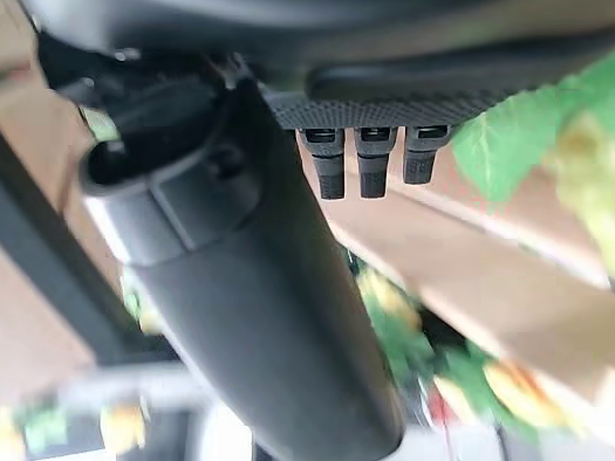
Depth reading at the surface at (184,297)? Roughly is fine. 63 mm.
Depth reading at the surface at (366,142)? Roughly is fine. 138 mm.
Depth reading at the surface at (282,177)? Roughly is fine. 62 mm.
